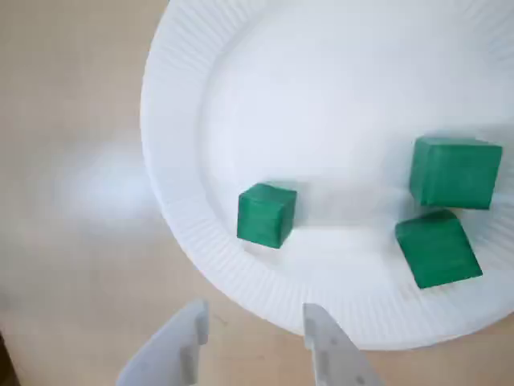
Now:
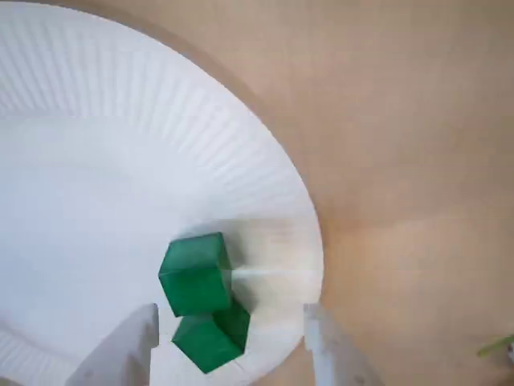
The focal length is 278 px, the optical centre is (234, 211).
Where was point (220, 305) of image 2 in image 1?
[471, 206]
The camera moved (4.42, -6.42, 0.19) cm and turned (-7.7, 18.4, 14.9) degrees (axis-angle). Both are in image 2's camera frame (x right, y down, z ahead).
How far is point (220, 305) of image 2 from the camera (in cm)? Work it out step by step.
Match in image 1: (471, 206)
Lens distortion: small
With the camera's turn undone = (471, 206) rotated by (7.7, -18.4, -14.9) degrees = (339, 132)
Disparity in y = 132 − 305 = -173 px
Pixels from centre = 132 − 211 = -79 px
Depth = (focal length × move down − pixels from centre × move ahead) ÷ disparity = (278 × (-6.42) − (-79) × 0.19) ÷ (-173) = (-1784.76 − (-15.01)) ÷ (-173) = -1769.75 ÷ (-173) = 10.2 cm
